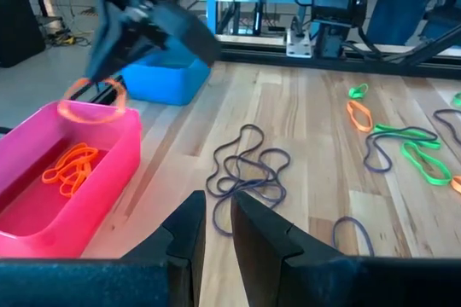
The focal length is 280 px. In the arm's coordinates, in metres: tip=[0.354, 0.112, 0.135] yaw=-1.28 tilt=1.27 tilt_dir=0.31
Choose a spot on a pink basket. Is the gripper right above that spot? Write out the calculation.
Pink basket: at (4, 211)
Going straight down, the gripper lands: below the picture
Gap right in the picture ≈ -0.221 m
Gap up in the picture ≈ 0.119 m
Picture right, in the arm's axes = (cos(yaw), sin(yaw)) = (cos(-1.28), sin(-1.28)) = (0.287, -0.958)
Picture up, in the arm's axes = (-sin(yaw), cos(yaw)) = (0.958, 0.287)
Move = gap right · picture right + gap up · picture up = -0.221 · (0.287, -0.958) + 0.119 · (0.958, 0.287) = (0.051, 0.246) m
Goal = tip + move = (0.354, 0.112) + (0.051, 0.246) = (0.405, 0.358) m
Length of the move = √(0.051² + 0.246²) = 0.251 m
Lined up (within 0.02 m)? 0.251 ≥ 0.02, so no
